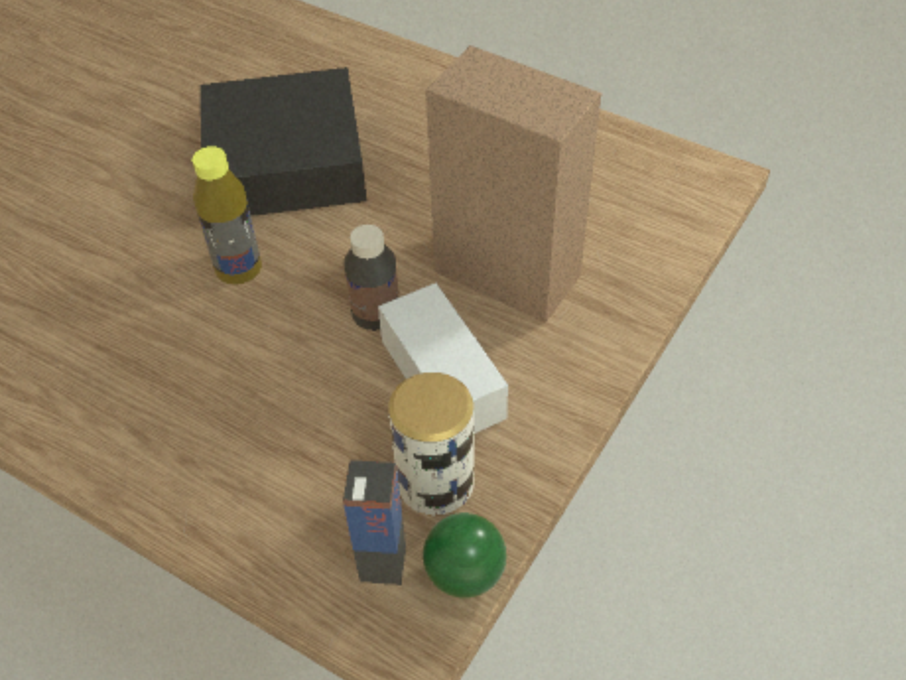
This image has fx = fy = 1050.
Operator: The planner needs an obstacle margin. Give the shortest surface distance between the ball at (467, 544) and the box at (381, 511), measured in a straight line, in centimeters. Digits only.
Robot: 1.8
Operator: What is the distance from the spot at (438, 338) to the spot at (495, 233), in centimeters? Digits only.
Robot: 11.1
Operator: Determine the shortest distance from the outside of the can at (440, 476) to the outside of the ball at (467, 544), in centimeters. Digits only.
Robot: 2.2
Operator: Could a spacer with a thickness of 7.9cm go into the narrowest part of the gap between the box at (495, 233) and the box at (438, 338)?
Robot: no
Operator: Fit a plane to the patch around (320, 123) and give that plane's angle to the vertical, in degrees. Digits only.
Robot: 90
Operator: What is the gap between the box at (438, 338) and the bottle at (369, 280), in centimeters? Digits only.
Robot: 1.3
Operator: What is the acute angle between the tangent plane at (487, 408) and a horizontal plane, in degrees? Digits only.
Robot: 90
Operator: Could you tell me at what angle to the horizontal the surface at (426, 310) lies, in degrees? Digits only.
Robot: 0
